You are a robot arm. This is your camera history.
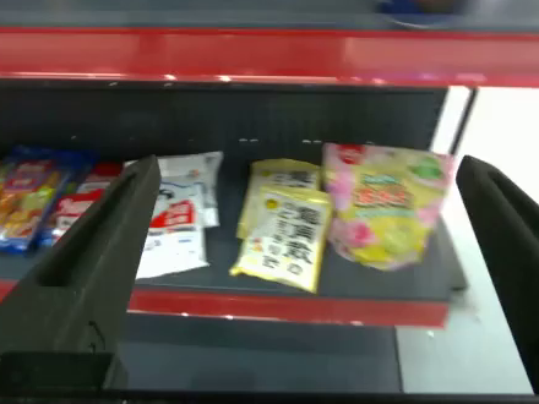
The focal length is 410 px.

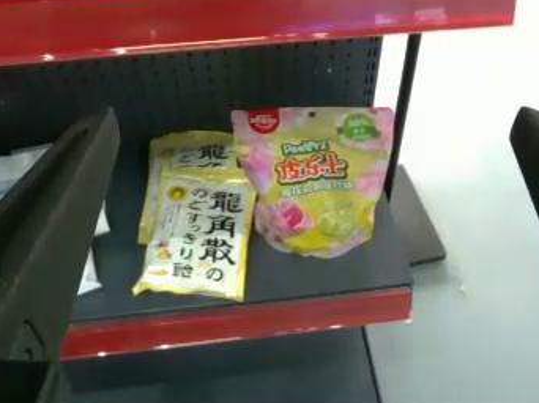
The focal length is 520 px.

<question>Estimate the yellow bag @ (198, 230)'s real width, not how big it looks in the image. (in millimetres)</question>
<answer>Roughly 121mm.</answer>
